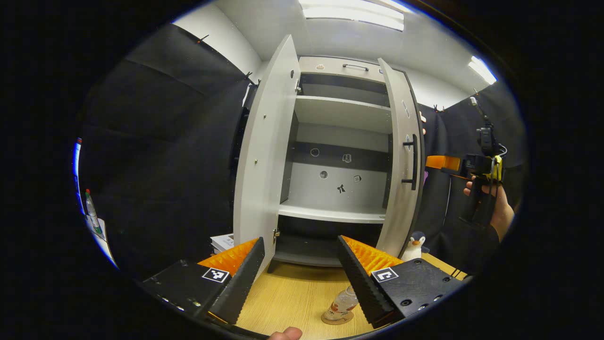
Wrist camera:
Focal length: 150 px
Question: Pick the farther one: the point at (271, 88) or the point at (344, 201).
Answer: The point at (344, 201) is further.

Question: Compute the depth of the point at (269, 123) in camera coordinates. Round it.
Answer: The depth is 28cm.

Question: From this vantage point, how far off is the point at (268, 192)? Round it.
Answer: Estimated at 33cm.

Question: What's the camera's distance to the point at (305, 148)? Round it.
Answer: The camera is 72cm from the point at (305, 148).

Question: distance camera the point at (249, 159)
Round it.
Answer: That's 22cm.

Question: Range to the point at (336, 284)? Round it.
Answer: Around 42cm.

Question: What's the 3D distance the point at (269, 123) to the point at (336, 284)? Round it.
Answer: Somewhere around 65cm.

